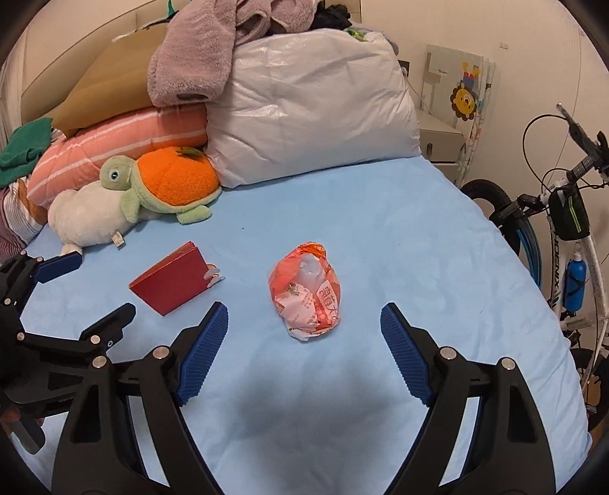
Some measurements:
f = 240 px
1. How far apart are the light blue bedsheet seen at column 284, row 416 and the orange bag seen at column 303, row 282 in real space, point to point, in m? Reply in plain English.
A straight line from the light blue bedsheet seen at column 284, row 416 to the orange bag seen at column 303, row 282 would be 0.137 m long.
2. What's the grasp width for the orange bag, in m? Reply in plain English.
The real width of the orange bag is roughly 0.065 m.
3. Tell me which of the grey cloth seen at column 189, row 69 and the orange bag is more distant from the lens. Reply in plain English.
Between the grey cloth seen at column 189, row 69 and the orange bag, the more distant from the lens is the grey cloth.
